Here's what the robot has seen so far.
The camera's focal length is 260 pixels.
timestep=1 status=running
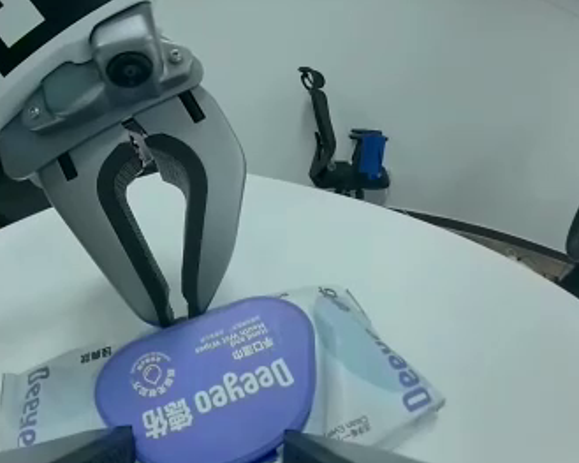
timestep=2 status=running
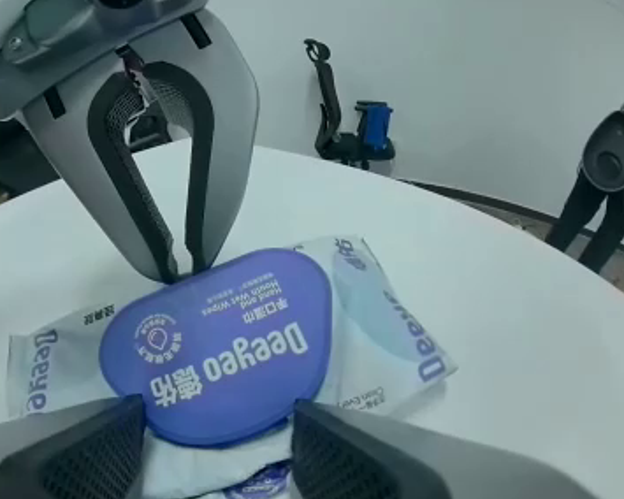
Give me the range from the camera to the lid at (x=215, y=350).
0.110m

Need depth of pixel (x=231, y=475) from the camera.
0.084m

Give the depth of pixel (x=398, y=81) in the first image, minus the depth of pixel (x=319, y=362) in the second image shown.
2.038m

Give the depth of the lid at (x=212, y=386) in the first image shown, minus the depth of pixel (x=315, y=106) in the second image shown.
-2.163m

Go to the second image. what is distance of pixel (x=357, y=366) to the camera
0.129m

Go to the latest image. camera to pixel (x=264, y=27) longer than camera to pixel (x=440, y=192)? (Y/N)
N

